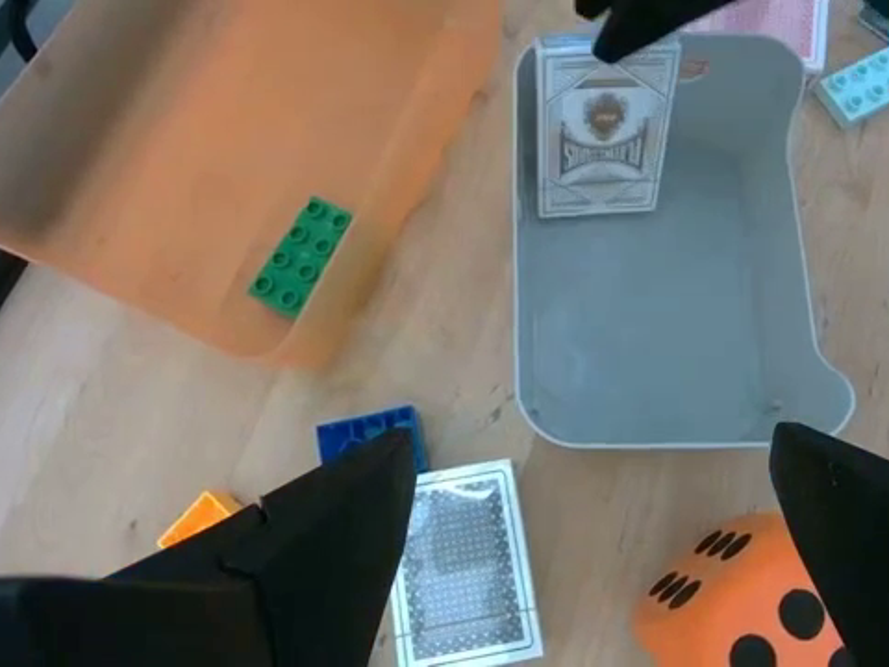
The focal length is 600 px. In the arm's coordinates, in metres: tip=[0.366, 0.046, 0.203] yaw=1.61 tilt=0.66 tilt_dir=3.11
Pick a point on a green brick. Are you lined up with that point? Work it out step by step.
Green brick: pixel (300, 251)
Spot straight below the gripper: (538, 499)
Gap right in the image ≈ -0.125 m
Gap up in the image ≈ 0.125 m
Image right, in the arm's axes = (cos(yaw), sin(yaw)) = (cos(1.61), sin(1.61)) = (-0.039, 0.999)
Image up, in the arm's axes = (-sin(yaw), cos(yaw)) = (-0.999, -0.039)
Move = gap right * image right + gap up * image up = -0.125 * (-0.039, 0.999) + 0.125 * (-0.999, -0.039) = (-0.120, -0.130) m
Goal = tip + move = (0.366, 0.046) + (-0.120, -0.130) = (0.246, -0.084) m
Length of the move = sqrt((-0.120)^2 + (-0.130)^2) = 0.177 m
Lined up (within 0.02 m)? 0.177 >= 0.02, so no
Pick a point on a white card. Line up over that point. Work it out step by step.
White card: pixel (602, 132)
Spot straight below the gripper: (538, 499)
Gap right in the image ≈ 0.030 m
Gap up in the image ≈ 0.173 m
Image right, in the arm's axes = (cos(yaw), sin(yaw)) = (cos(1.61), sin(1.61)) = (-0.039, 0.999)
Image up, in the arm's axes = (-sin(yaw), cos(yaw)) = (-0.999, -0.039)
Move = gap right * image right + gap up * image up = 0.030 * (-0.039, 0.999) + 0.173 * (-0.999, -0.039) = (-0.174, 0.023) m
Goal = tip + move = (0.366, 0.046) + (-0.174, 0.023) = (0.192, 0.069) m
Length of the move = sqrt((-0.174)^2 + 0.023^2) = 0.176 m
Already lined up (within 0.02 m)? 0.176 >= 0.02, so no
